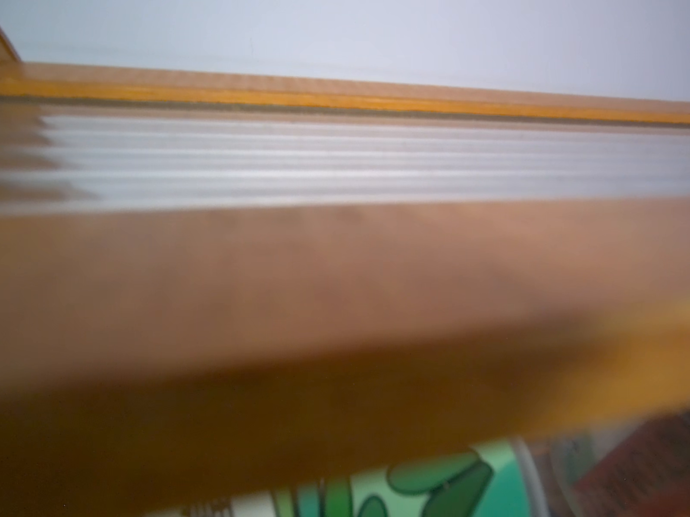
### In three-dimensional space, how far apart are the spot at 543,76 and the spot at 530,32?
0.042 m

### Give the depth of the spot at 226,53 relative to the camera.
0.234 m

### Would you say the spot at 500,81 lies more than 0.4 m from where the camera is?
no

